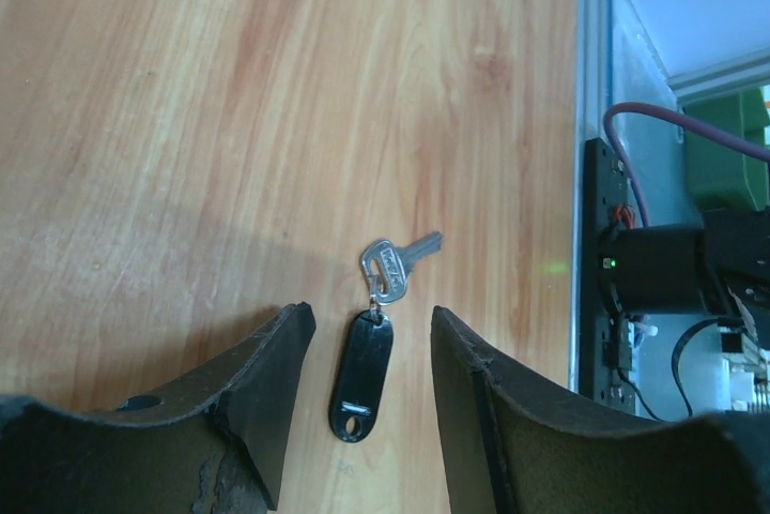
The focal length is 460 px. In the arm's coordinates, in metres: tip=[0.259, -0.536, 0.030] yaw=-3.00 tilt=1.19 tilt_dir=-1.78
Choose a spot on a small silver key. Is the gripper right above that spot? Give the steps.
Small silver key: at (395, 259)
Where the gripper would land: (325, 317)
Error right in the image ≈ 0.033 m
Error up in the image ≈ 0.025 m
Image right, in the arm's axes = (cos(yaw), sin(yaw)) = (cos(-3.00), sin(-3.00)) = (-0.990, -0.141)
Image up, in the arm's axes = (-sin(yaw), cos(yaw)) = (0.141, -0.990)
Move = error right · image right + error up · image up = 0.033 · (-0.990, -0.141) + 0.025 · (0.141, -0.990) = (-0.029, -0.029) m
Target = tip + move = (0.259, -0.536) + (-0.029, -0.029) = (0.230, -0.565) m
Length of the move = √((-0.029)² + (-0.029)²) = 0.041 m
Lined up (within 0.02 m)? 0.041 ≥ 0.02, so no
